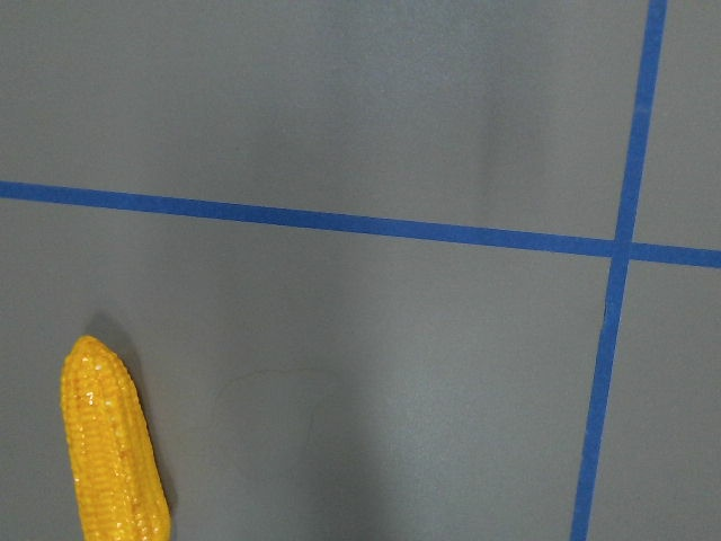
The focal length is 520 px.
Q1. I'd like the distance from the camera to the spot at column 322, row 372.
A1. 12.3 in

Q2. Can you estimate how far the spot at column 308, row 478 is from the spot at column 67, row 275?
A2. 7.6 in

Q3. Where along the depth axis is the spot at column 579, row 24, counting from the camera?
A3. 11.2 in

Q4. distance camera the spot at column 23, row 177
A4. 12.2 in

Q5. Give an estimate of the distance between the spot at column 23, row 177 and the spot at column 596, row 496.
A5. 15.5 in

Q6. Depth to the spot at column 596, row 496, please.
A6. 12.3 in

Q7. Guess how far the spot at column 625, row 46 is from the lens.
A7. 11.2 in

